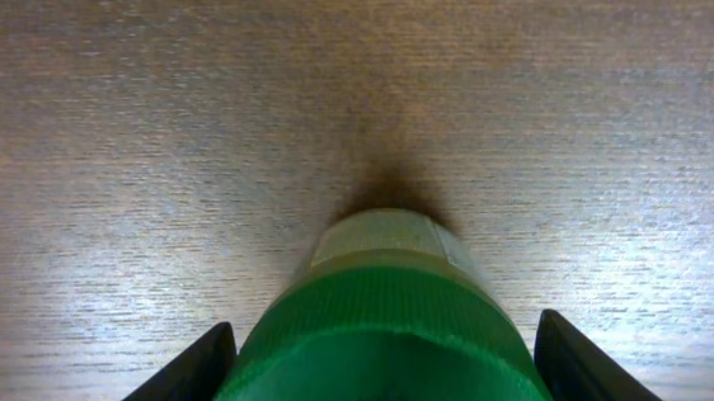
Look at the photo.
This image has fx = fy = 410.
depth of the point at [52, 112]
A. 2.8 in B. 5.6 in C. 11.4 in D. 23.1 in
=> B
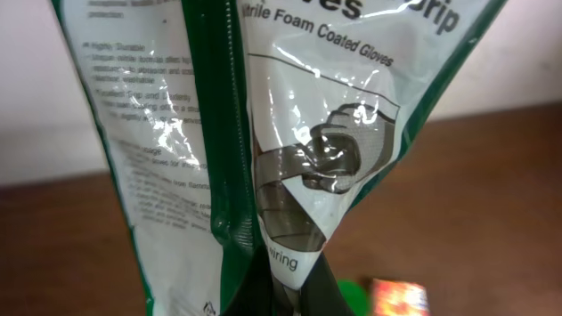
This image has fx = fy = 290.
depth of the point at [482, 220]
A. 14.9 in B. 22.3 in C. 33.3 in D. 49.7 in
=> B
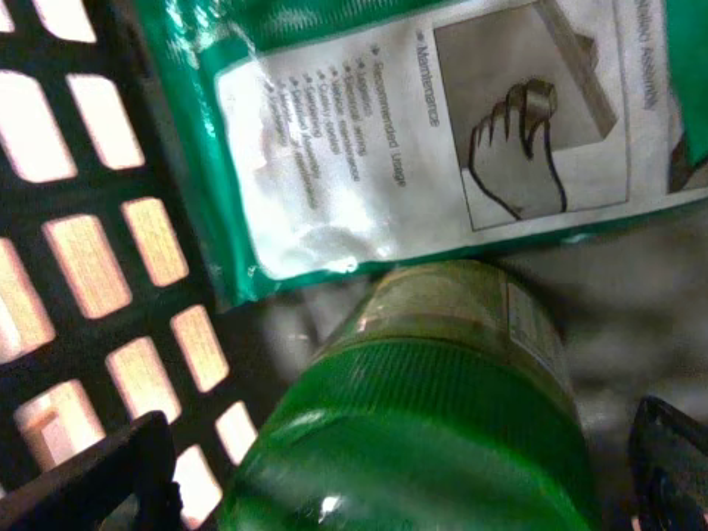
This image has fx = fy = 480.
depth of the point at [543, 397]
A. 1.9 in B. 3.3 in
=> B
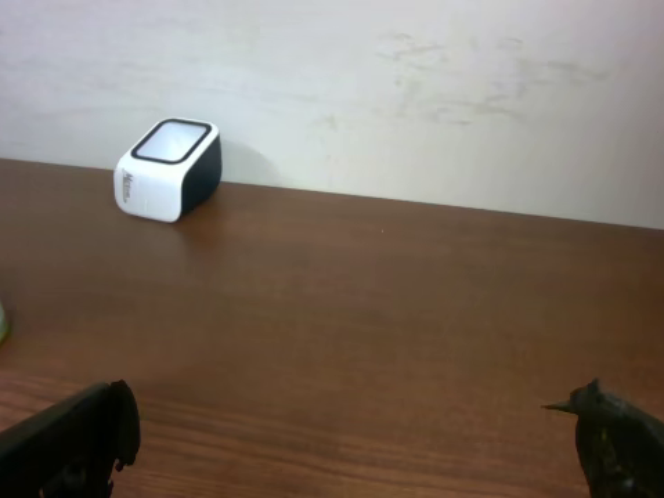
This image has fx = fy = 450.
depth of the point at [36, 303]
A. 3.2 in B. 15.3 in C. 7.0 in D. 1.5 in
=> B
